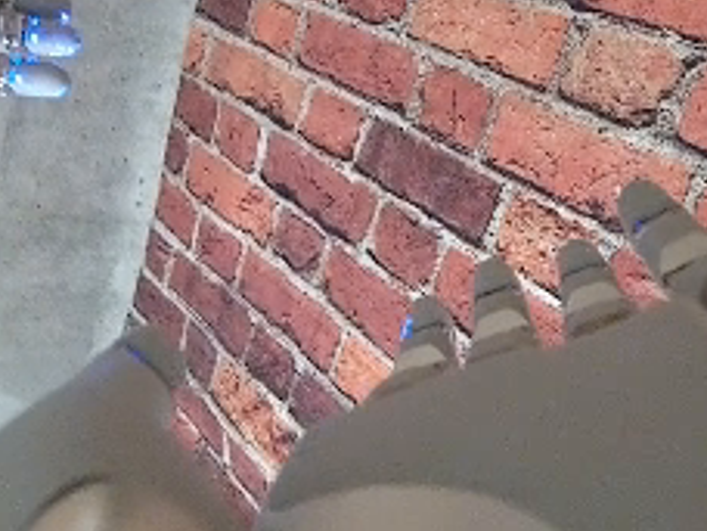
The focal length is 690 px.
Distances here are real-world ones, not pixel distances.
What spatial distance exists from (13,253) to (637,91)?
32.59 inches

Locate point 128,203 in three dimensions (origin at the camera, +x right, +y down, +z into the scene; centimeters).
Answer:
(-32.6, -8.8, 103.8)

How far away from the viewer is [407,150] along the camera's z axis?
0.668 metres

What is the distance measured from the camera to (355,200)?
2.373 feet

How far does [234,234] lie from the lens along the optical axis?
87.9cm

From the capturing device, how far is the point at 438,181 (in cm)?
64.3

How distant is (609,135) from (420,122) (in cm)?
19.7

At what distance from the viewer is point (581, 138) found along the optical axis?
534 millimetres

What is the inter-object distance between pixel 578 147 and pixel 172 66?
673 millimetres

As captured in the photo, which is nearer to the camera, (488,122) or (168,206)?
(488,122)

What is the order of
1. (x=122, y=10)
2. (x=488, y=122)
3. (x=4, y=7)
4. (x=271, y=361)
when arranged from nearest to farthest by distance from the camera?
(x=4, y=7) → (x=488, y=122) → (x=271, y=361) → (x=122, y=10)

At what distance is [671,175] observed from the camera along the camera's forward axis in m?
0.483

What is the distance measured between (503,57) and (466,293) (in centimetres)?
19.5

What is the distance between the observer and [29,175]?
37.21 inches

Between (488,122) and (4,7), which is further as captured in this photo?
(488,122)

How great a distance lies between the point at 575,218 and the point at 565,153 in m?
0.049

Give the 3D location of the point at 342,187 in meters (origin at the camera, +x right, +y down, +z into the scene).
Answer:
(-0.009, -0.078, 0.736)

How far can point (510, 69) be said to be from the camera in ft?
1.902

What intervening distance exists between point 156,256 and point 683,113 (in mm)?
755

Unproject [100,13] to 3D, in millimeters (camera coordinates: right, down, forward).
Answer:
(-331, -309, 915)

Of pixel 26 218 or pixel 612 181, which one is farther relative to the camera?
pixel 26 218

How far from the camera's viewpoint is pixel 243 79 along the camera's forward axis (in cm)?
85.9

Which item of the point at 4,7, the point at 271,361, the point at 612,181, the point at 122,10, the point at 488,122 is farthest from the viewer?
the point at 122,10
